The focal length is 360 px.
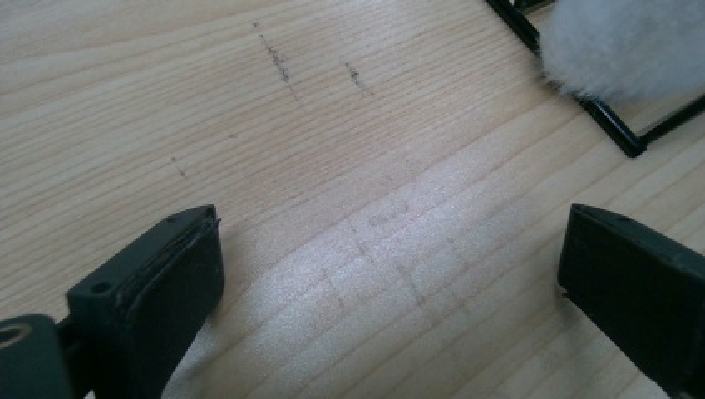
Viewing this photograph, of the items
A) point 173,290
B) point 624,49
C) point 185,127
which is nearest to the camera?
point 173,290

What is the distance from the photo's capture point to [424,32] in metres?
0.13

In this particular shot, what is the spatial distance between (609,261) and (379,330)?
5.4 centimetres

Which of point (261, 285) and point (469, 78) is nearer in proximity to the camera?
point (261, 285)

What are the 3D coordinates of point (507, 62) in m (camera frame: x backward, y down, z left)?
(-0.126, -0.048, -0.054)

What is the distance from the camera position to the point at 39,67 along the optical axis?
0.402 ft

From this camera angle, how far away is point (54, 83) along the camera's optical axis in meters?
0.12

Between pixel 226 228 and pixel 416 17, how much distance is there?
0.10m

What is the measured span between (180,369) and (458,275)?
7.7 centimetres

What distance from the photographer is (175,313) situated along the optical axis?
2.68 inches

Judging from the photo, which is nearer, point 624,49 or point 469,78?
point 624,49

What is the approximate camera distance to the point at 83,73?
0.400 ft

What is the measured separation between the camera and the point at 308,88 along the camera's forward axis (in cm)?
12.1

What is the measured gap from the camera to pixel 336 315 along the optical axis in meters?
0.10

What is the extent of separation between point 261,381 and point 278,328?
0.52 inches

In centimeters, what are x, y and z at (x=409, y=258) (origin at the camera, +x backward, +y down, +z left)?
(-10.1, 1.6, -1.6)

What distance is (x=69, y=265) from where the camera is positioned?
100mm

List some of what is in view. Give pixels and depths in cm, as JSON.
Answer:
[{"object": "rack bar", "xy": [611, 125], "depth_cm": 11.4}]
